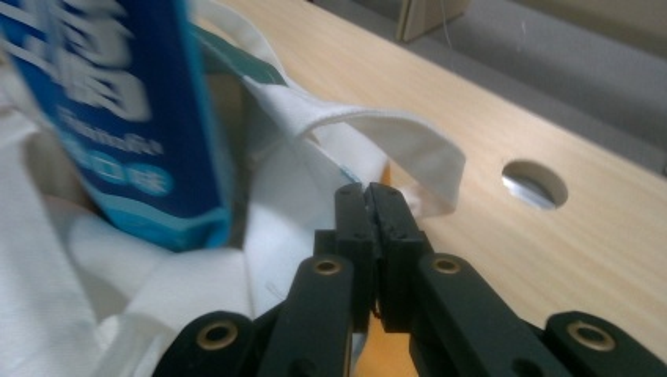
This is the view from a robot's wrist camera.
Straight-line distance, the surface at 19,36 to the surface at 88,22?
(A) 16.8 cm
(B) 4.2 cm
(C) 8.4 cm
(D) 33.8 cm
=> B
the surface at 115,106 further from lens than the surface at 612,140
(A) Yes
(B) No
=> B
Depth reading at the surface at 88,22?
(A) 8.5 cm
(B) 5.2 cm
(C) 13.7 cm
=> A
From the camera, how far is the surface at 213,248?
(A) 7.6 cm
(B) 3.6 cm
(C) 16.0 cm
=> C
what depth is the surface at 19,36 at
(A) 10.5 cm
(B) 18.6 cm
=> A
